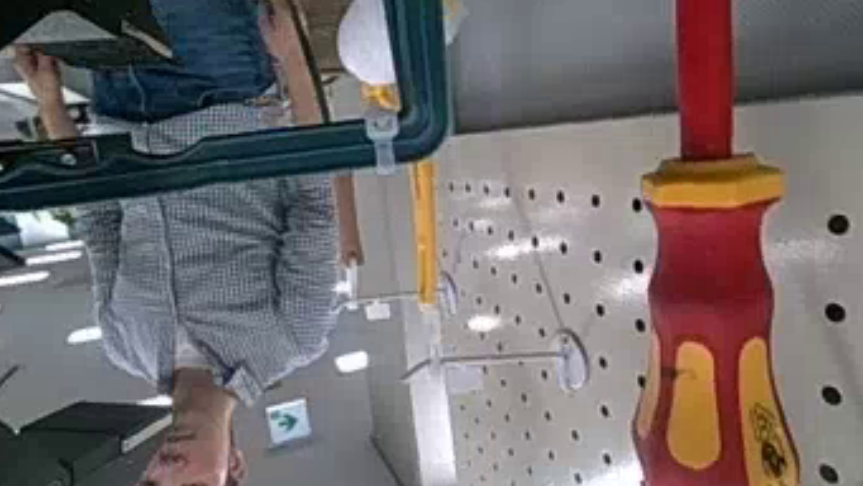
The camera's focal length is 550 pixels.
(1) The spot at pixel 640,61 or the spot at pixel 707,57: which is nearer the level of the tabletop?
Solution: the spot at pixel 640,61
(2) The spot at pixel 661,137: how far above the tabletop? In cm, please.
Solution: 2.8 centimeters
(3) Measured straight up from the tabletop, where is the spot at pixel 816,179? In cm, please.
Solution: 2.7 centimeters
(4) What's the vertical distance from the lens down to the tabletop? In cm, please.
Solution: 20.7 centimeters
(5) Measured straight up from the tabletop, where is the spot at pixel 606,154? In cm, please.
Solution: 2.8 centimeters
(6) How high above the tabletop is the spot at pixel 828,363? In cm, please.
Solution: 2.7 centimeters
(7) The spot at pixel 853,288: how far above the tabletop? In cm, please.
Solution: 2.7 centimeters
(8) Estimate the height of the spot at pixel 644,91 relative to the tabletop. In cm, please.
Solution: 0.0 centimeters
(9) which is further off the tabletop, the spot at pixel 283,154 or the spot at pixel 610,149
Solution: the spot at pixel 283,154
